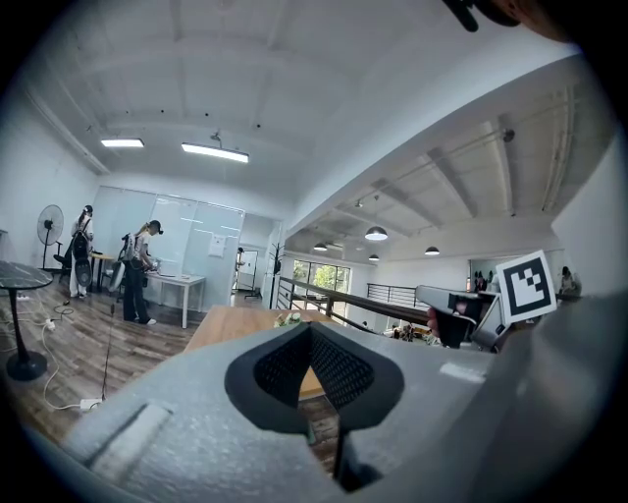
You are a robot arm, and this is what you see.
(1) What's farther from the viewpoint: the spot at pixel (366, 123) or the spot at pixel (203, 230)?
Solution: spot at pixel (203, 230)
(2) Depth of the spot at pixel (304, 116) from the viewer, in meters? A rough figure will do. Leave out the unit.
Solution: 2.2
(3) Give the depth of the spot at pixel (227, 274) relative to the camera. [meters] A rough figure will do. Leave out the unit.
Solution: 3.1
